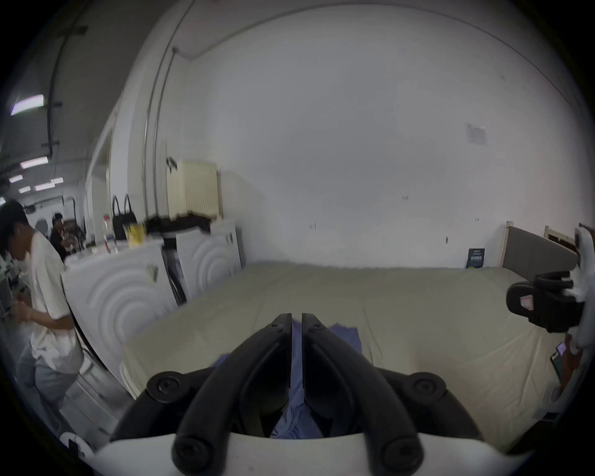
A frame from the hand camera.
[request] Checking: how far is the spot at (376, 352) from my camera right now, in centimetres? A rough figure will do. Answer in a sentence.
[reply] From the lens, the spot at (376, 352) is about 41 centimetres away.
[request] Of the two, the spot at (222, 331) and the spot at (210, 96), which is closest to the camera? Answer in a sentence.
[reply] Between the spot at (222, 331) and the spot at (210, 96), the one closer to the camera is the spot at (222, 331).
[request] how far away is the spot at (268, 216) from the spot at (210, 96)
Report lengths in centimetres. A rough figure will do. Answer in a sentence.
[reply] The distance from the spot at (210, 96) to the spot at (268, 216) is 141 centimetres.
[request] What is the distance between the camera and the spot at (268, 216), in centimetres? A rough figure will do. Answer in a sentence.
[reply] From the lens, the spot at (268, 216) is about 134 centimetres away.
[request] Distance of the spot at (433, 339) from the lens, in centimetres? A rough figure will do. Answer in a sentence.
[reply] The distance from the camera to the spot at (433, 339) is 40 centimetres.
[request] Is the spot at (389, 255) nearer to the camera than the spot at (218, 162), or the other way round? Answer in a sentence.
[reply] Between the spot at (218, 162) and the spot at (389, 255), the lens is nearest to the spot at (389, 255).
